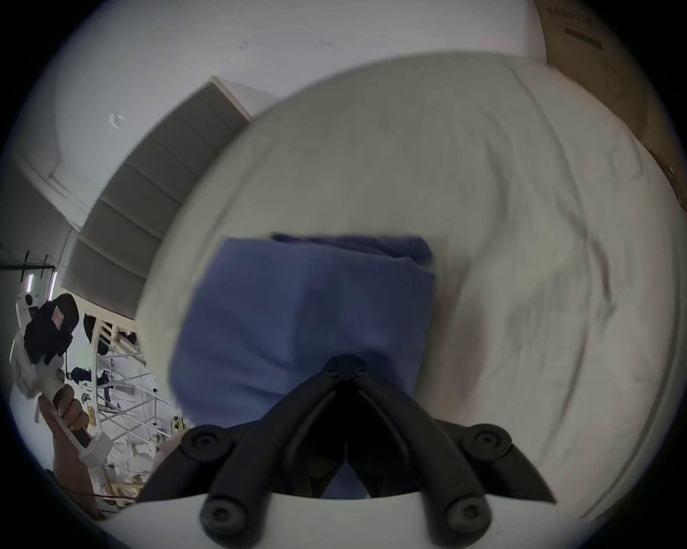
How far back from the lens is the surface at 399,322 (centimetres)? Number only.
10.9
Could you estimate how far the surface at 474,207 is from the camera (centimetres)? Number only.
12.2
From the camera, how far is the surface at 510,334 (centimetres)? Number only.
8.5
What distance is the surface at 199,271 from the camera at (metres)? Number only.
0.255
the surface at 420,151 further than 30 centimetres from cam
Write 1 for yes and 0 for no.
0
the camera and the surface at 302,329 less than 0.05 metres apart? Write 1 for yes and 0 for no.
0
